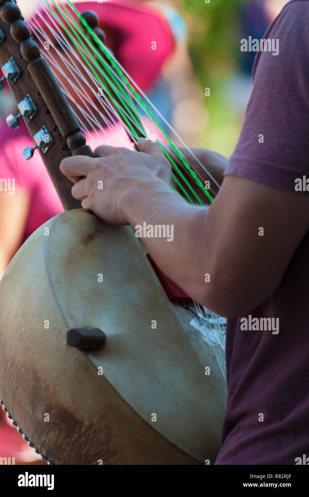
Which is farther out, the spot at [300, 260] or the metal tuning hardware at pixel [23, 112]? Answer in JSON.

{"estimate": "metal tuning hardware at pixel [23, 112]"}

Looking at this photo, is the spot at [284, 145] or the tuning peg at pixel [39, 143] farther from where the picture was taken? Answer in JSON.

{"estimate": "tuning peg at pixel [39, 143]"}

How long would a straight line from the tuning peg at pixel [39, 143] to the spot at [305, 272] be, in cm? Answer in JSON.

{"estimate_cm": 34.2}

How much distance separates the camera from the spot at [302, 277], in cm? Answer in JSON.

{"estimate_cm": 66.3}

distance camera the spot at [305, 272]
Measure in cm. Answer in JSON.

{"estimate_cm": 66.2}

